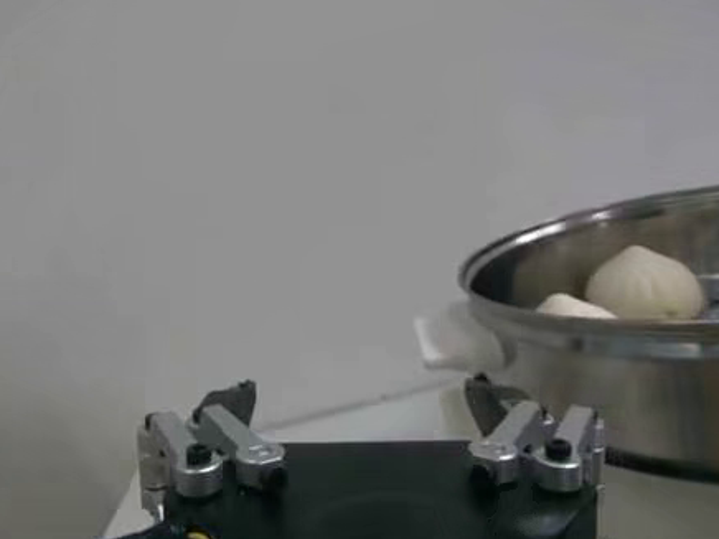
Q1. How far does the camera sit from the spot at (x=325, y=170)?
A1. 64.4 cm

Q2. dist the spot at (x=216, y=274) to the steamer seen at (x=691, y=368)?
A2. 52.6 cm

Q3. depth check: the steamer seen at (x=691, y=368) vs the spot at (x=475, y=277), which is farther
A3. the spot at (x=475, y=277)

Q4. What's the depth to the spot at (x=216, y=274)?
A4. 65.0 cm

